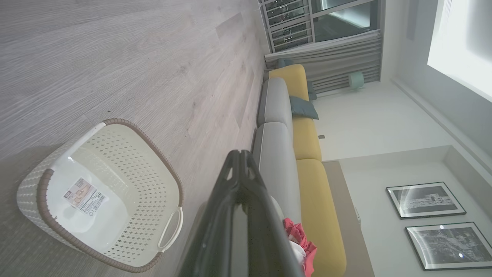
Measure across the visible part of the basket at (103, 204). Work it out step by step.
True size ~ 24.4 cm
Edge pixels: (68, 245), (155, 146)
Apparent size = sqrt((155 - 68)**2 + (245 - 146)**2) = 132 px
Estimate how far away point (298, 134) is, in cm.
273.2
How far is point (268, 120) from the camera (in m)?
2.149
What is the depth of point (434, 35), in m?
2.828
